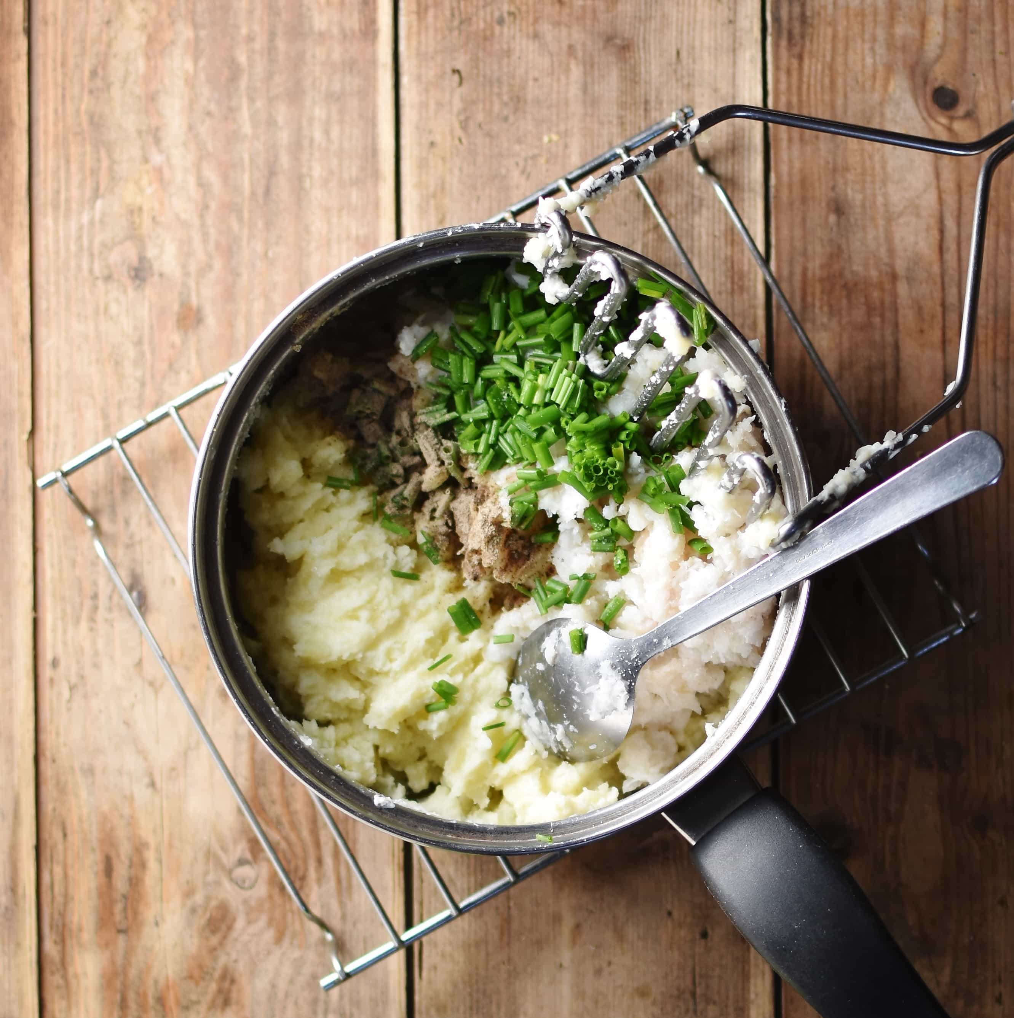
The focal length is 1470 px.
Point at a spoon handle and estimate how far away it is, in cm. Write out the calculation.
Position in the image: (842, 536)
Endpoints: (637, 652), (998, 444)
Apparent span = √((998 - 637)² + (652 - 444)²) = 417 px
Physical span ≈ 12.5 cm
Depth = focal length · physical span / apparent span = 1470 · 12.5 / 417 = 44.1 cm
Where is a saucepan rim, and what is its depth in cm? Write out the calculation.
Position in the image: (219, 579)
Endpoints: (260, 340), (687, 788)
Apparent span = √((687 - 260)² + (788 - 340)²) = 619 px
Physical span ≈ 20.3 cm
Depth = focal length · physical span / apparent span = 1470 · 20.3 / 619 = 48.2 cm
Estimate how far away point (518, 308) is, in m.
0.506
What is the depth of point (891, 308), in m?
0.561
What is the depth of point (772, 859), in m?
0.457
